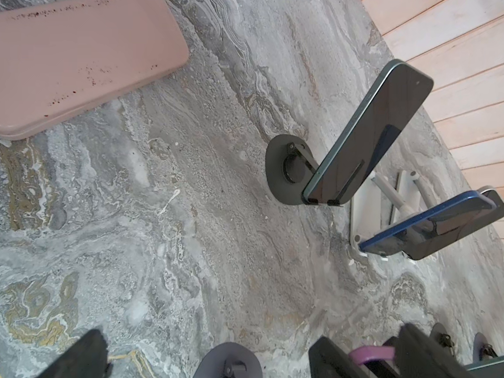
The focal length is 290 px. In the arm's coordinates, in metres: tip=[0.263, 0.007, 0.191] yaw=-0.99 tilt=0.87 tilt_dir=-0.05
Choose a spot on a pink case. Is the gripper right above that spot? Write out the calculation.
Pink case: pixel (57, 59)
Spot straight below the gripper: (120, 281)
Offset right in the picture ≈ -0.060 m
Offset up in the picture ≈ 0.148 m
Picture right, in the arm's axes = (cos(yaw), sin(yaw)) = (cos(-0.99), sin(-0.99)) = (0.549, -0.836)
Picture up, in the arm's axes = (-sin(yaw), cos(yaw)) = (0.836, 0.549)
Move = offset right × picture right + offset up × picture up = -0.060 × (0.549, -0.836) + 0.148 × (0.836, 0.549) = (0.091, 0.131) m
Target = tip + move = (0.263, 0.007) + (0.091, 0.131) = (0.354, 0.138) m
Distance to move = √(0.091² + 0.131²) = 0.160 m
Lined up (within 0.02 m)? 0.160 ≥ 0.02, so no
